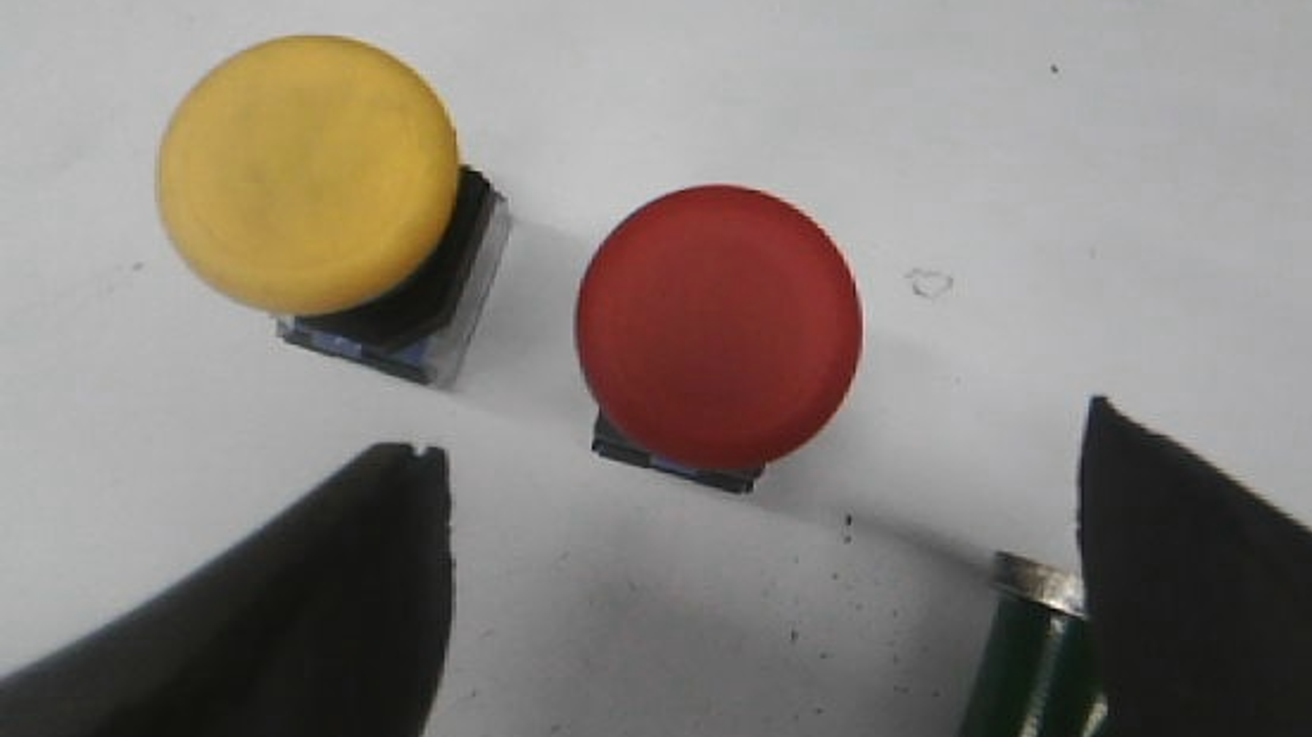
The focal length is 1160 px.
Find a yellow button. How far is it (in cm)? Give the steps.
Location: (310, 160)
Opposite edges: (158, 174), (457, 174)
Apparent span = 457 − 158 = 299 px
True span ≈ 3.8 cm
Depth = focal length × true span ÷ apparent span = 1160 × 3.8 ÷ 299 = 14.7 cm
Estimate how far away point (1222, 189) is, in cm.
24.8
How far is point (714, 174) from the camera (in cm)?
23.7
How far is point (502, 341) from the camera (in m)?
0.23
